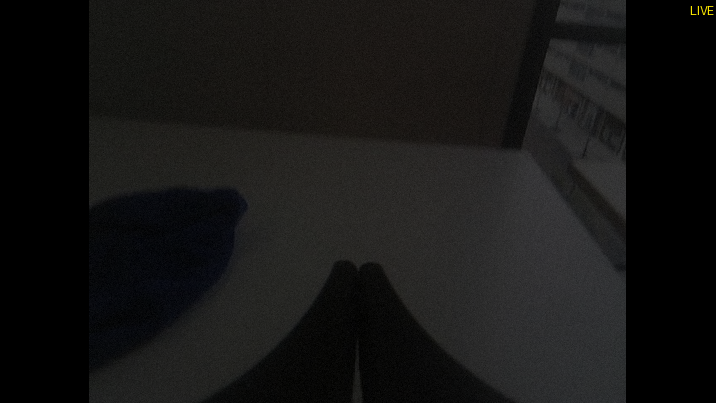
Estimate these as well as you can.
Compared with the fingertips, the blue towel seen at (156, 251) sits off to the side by 0.185 metres left.
